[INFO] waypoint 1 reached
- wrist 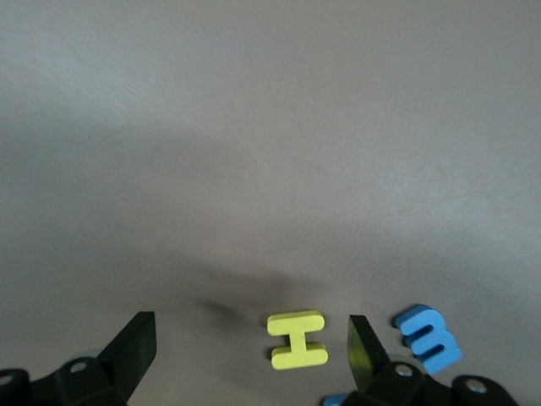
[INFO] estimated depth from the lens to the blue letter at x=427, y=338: 18.3 centimeters.
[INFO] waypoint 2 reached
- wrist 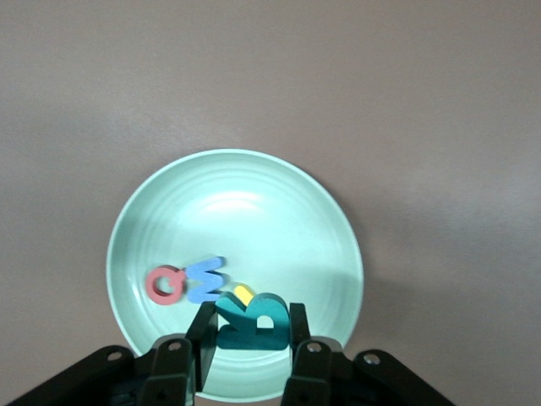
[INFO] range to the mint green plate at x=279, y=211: 26.6 centimeters.
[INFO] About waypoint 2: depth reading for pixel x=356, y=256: 24.2 centimeters.
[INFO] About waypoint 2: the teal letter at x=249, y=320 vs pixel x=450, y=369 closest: The teal letter at x=249, y=320.
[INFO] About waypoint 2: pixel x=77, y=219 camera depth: 28.6 centimeters.
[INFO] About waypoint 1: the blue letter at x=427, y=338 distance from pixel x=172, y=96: 19.2 centimeters.
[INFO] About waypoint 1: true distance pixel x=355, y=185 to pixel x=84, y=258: 15.5 centimeters.
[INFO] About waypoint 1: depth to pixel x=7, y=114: 17.1 centimeters.
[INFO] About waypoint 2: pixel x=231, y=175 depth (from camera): 26.2 centimeters.
